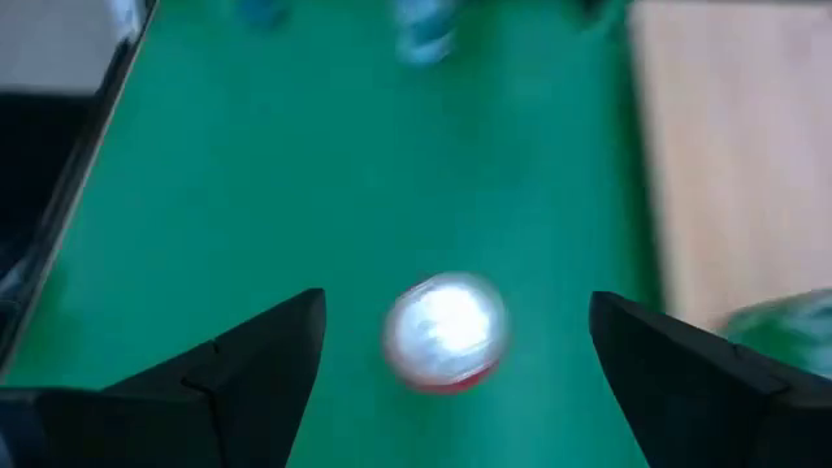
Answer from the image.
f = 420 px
Measure how far the silver can at pixel (446, 326) is from the gripper's fingertips. Use cm. No need to be exact. Spell it out.
Nine centimetres
